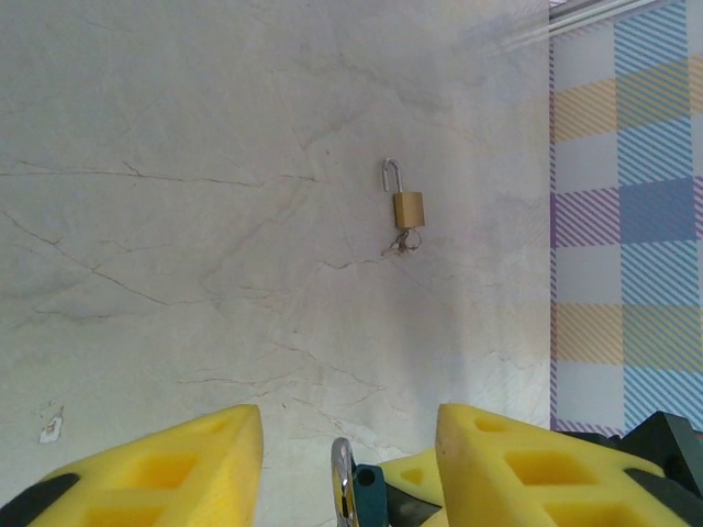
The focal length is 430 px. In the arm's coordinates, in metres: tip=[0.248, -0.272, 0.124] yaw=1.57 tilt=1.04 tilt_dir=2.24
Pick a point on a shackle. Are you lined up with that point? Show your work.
Shackle: pixel (399, 176)
Spot straight below the gripper: (118, 382)
Gap right in the image ≈ 0.180 m
Gap up in the image ≈ 0.119 m
Image right, in the arm's axes = (cos(yaw), sin(yaw)) = (cos(1.57), sin(1.57)) = (0.001, 1.000)
Image up, in the arm's axes = (-sin(yaw), cos(yaw)) = (-1.000, 0.001)
Move = gap right · image right + gap up · image up = 0.180 · (0.001, 1.000) + 0.119 · (-1.000, 0.001) = (-0.119, 0.180) m
Target = tip + move = (0.248, -0.272) + (-0.119, 0.180) = (0.129, -0.092) m
Distance to move = √((-0.119)² + 0.180²) = 0.216 m
Lined up (within 0.02 m)? 0.216 ≥ 0.02, so no
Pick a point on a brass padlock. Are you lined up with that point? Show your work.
Brass padlock: pixel (408, 206)
Spot straight below the gripper: (118, 382)
Gap right in the image ≈ 0.181 m
Gap up in the image ≈ 0.096 m
Image right, in the arm's axes = (cos(yaw), sin(yaw)) = (cos(1.57), sin(1.57)) = (0.001, 1.000)
Image up, in the arm's axes = (-sin(yaw), cos(yaw)) = (-1.000, 0.001)
Move = gap right · image right + gap up · image up = 0.181 · (0.001, 1.000) + 0.096 · (-1.000, 0.001) = (-0.096, 0.181) m
Target = tip + move = (0.248, -0.272) + (-0.096, 0.181) = (0.152, -0.091) m
Distance to move = √((-0.096)² + 0.181²) = 0.205 m
Lined up (within 0.02 m)? 0.205 ≥ 0.02, so no
